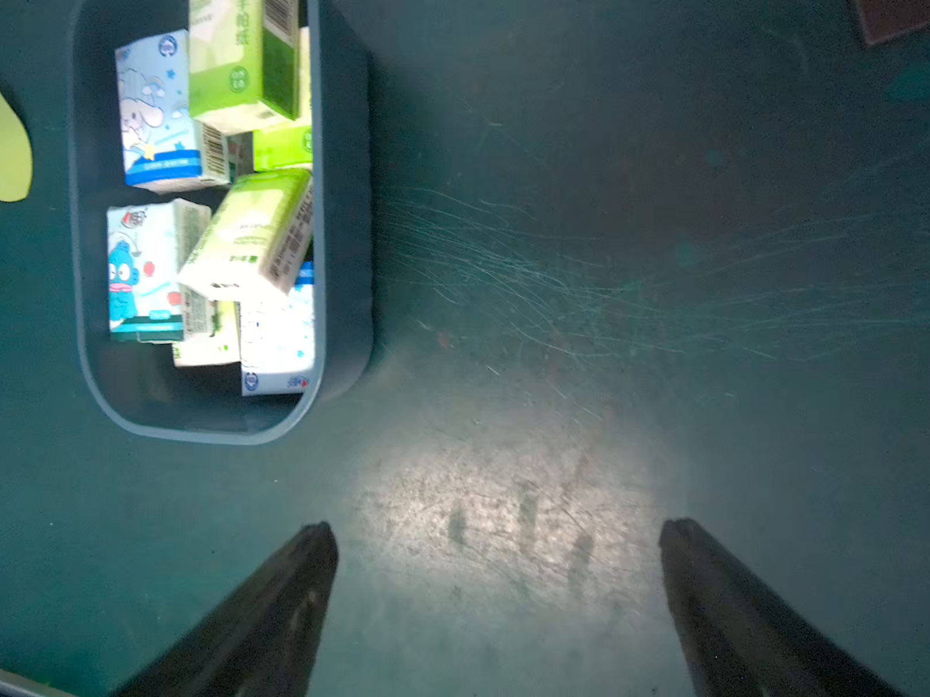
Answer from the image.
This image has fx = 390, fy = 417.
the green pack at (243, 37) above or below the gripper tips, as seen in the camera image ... Above.
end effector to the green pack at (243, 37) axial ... 178mm.
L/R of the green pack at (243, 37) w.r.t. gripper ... Left.
